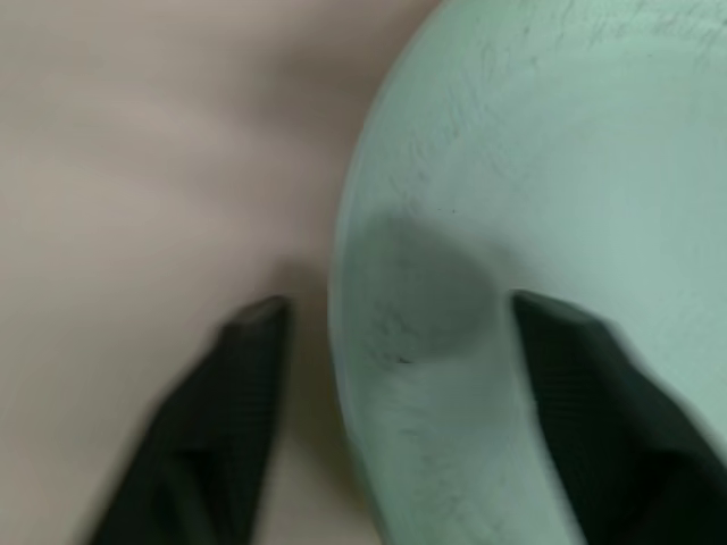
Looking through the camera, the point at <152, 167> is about 104mm away.
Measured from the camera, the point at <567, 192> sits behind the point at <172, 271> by 21mm.
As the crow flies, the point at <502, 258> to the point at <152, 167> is 87mm.
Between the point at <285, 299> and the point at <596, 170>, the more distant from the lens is the point at <596, 170>.
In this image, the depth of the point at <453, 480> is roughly 99mm.
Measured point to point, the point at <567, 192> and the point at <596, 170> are 12mm apart.
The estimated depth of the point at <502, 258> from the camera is 113mm.
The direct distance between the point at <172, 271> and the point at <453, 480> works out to 78mm.
